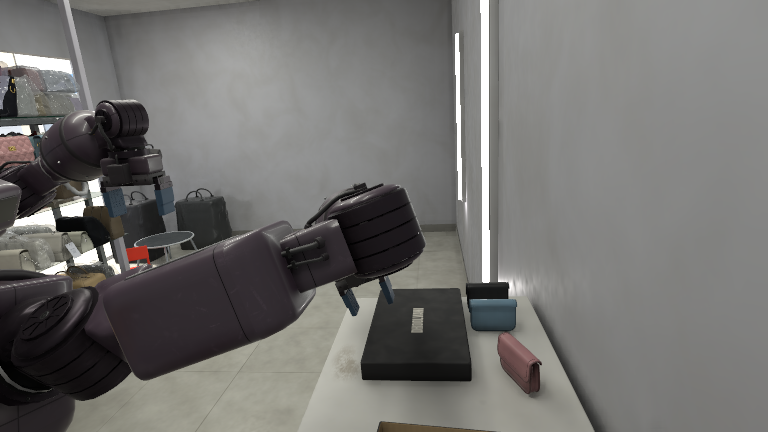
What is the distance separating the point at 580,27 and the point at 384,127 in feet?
13.284

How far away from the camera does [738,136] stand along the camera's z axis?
326 mm

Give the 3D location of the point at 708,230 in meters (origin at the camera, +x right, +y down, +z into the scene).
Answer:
(0.281, 0.013, 0.366)

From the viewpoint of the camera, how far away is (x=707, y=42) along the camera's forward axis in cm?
35.8

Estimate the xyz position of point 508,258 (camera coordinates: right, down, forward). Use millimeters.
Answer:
(412, 141, 1395)

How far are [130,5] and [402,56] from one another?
111.31 inches

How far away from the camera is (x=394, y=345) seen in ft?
2.670

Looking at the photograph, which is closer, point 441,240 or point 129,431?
point 129,431

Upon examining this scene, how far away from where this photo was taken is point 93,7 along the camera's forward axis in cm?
429.1

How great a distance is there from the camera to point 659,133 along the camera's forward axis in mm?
439

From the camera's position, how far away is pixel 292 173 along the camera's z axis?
4.886 meters

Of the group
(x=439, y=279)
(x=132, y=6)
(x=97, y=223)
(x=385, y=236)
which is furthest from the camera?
(x=132, y=6)

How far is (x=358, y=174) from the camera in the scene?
15.762 feet

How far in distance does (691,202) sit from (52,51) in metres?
5.236

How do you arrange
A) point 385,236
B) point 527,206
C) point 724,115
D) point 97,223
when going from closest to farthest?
point 724,115 → point 385,236 → point 527,206 → point 97,223

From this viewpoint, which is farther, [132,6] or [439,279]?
[132,6]

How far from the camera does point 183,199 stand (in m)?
4.828

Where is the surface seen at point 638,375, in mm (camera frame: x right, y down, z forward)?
(305, 191, 505)

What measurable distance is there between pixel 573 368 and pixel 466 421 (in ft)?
0.771

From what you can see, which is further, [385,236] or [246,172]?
[246,172]

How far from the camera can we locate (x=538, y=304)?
39.30 inches

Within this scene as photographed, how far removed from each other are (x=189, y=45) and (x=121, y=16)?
0.813 m

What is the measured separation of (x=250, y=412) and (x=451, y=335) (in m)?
1.676
